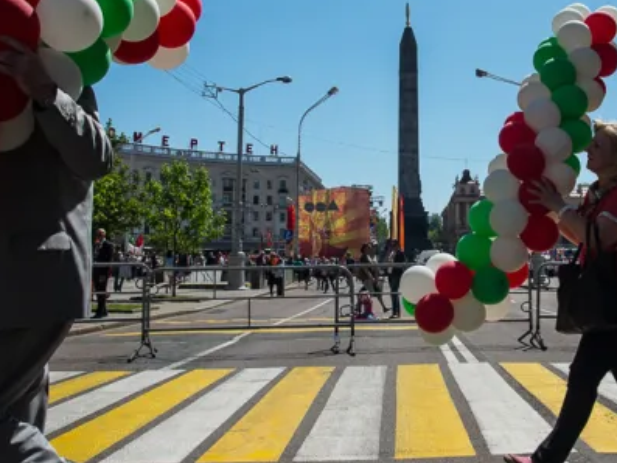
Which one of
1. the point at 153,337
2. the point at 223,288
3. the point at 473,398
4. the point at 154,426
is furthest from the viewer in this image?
the point at 223,288

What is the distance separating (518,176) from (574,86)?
2.40 feet

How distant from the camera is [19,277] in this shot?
2.38 meters

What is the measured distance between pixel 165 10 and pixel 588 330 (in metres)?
2.40

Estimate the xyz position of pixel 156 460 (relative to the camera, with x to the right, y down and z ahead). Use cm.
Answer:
(-89, 134, 452)

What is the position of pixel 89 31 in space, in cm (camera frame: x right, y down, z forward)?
(-70, -64, 252)

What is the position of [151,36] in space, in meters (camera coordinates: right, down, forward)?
(-0.63, -0.78, 3.17)

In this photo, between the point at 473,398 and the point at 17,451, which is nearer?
the point at 17,451

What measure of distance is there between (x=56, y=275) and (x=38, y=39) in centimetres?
75

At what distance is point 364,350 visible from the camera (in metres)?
10.5

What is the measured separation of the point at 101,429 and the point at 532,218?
3250mm

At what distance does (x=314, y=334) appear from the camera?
42.0 ft

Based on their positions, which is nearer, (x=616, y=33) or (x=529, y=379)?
(x=616, y=33)

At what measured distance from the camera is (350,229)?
52.1 metres

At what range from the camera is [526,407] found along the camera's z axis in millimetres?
6036

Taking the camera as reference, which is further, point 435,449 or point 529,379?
point 529,379

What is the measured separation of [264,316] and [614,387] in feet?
41.7

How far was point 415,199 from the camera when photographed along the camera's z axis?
54.2 m

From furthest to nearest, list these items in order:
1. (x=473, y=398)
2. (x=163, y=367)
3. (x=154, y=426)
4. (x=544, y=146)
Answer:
(x=163, y=367), (x=473, y=398), (x=154, y=426), (x=544, y=146)

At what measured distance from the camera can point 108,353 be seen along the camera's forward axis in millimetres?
10594

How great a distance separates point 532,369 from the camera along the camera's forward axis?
8.28m

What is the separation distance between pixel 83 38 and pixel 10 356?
1.04 m

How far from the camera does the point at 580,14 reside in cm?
483
